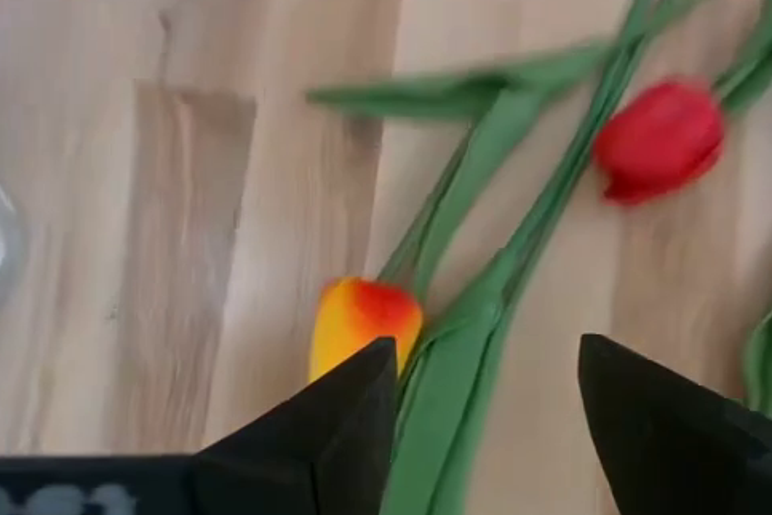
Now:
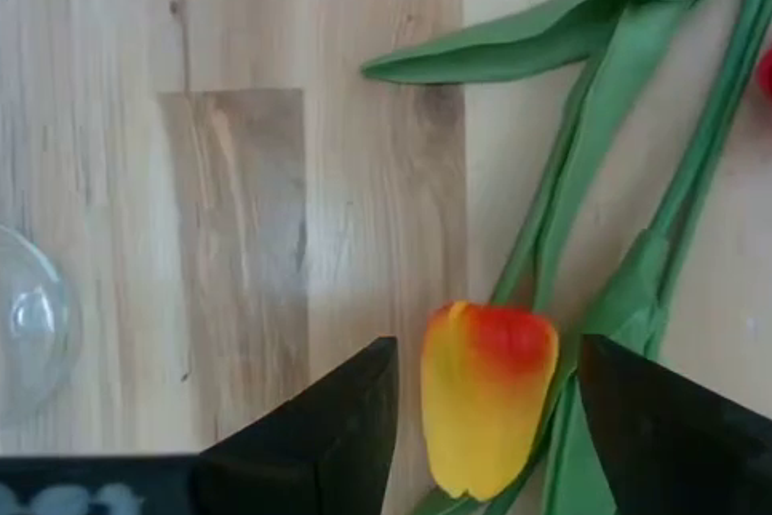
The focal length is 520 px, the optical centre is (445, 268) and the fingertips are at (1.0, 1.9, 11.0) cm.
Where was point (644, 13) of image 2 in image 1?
[520, 93]
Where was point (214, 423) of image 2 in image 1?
[132, 357]
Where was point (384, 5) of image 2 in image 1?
[336, 51]
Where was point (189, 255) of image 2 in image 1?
[137, 216]
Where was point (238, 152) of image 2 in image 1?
[195, 141]
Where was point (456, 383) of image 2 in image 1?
[337, 334]
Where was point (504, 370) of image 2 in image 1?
[376, 329]
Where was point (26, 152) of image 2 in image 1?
[8, 111]
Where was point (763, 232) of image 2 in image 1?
[592, 266]
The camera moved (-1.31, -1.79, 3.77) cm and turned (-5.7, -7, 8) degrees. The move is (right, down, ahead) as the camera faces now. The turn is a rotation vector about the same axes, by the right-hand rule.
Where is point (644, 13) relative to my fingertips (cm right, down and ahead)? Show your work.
In image 1: (520, 93)
Lens distortion: small
With the camera's turn undone = (520, 93) rotated by (5.7, 7, -8) degrees = (560, 14)
Shift in x = 560 - 644 = -84 px
Pixels from centre = 560 - 445 = 115 px
Depth = (focal length · move right - pixels from centre · move ahead) / shift = (520 · (-1.31) - 115 · 3.77) / (-84) = (-681.2 - 433.55) / (-84) = -1114.75 / (-84) = 13.3 cm
Right of the camera = (x - centre x) · depth / focal length = (644 - 445) · 13.3 / 520 = 5.1 cm
Down from the camera = (y - centre y) · depth / focal length = (13 - 268) · 13.3 / 520 = -6.5 cm
Offset = (right, down, depth) - fingertips = (5.1, -6.5, 13.3) - (1.0, 1.9, 11.0) = (4.1, -8.4, 2.3) cm
Between the fingers? no
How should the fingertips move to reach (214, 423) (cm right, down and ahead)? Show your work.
In image 1: (132, 357)
Lens distortion: small
With the camera's turn undone = (132, 357) rotated by (5.7, 7, -8) degrees = (227, 336)
Shift in y = 336 - 423 = -87 px
Pixels from centre = 336 - 268 = 68 px
Depth = (focal length · move down - pixels from centre · move ahead) / shift = (520 · (-1.79) - 68 · 3.77) / (-87) = (-930.8 - 256.36) / (-87) = -1187.16 / (-87) = 13.6 cm
Right of the camera = (x - centre x) · depth / focal length = (214 - 445) · 13.6 / 520 = -6.0 cm
Down from the camera = (y - centre y) · depth / focal length = (423 - 268) · 13.6 / 520 = 4.1 cm
Offset = (right, down, depth) - fingertips = (-6.0, 4.1, 13.6) - (1.0, 1.9, 11.0) = (-7.0, 2.2, 2.6) cm
Between the fingers? no
